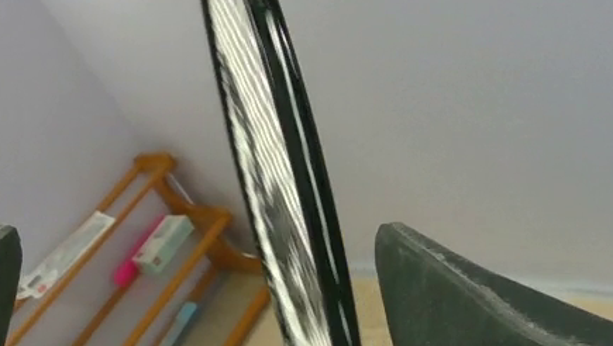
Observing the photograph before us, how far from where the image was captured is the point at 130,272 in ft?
3.47

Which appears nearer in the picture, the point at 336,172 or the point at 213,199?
the point at 336,172

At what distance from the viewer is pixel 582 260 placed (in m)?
0.81

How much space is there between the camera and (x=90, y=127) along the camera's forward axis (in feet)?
3.36

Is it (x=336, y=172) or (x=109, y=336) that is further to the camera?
(x=109, y=336)

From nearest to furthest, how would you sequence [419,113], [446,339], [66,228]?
1. [446,339]
2. [419,113]
3. [66,228]

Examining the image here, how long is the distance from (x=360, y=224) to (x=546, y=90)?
15.13 inches

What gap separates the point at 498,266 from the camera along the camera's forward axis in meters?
0.89

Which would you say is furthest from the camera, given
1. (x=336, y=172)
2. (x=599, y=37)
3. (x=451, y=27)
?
(x=336, y=172)

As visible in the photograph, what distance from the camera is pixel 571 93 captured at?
0.65m

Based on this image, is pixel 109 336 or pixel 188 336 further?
pixel 188 336

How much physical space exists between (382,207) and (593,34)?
0.39 metres

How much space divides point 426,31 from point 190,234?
23.55 inches

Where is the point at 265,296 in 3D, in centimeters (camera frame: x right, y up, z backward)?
(-7.5, -21.5, -107.5)

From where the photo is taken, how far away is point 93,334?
3.270 feet

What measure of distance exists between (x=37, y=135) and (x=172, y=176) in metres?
0.27

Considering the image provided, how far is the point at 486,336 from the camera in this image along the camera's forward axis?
0.319 feet

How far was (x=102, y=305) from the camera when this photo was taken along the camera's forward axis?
1026 millimetres

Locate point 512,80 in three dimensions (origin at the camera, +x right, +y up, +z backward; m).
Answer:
(0.205, 0.094, -0.665)

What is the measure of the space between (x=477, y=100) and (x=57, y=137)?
659 millimetres

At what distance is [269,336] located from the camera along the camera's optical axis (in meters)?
1.02

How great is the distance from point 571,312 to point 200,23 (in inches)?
30.15

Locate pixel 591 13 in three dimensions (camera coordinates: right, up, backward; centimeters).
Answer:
(24.5, 14.0, -58.1)
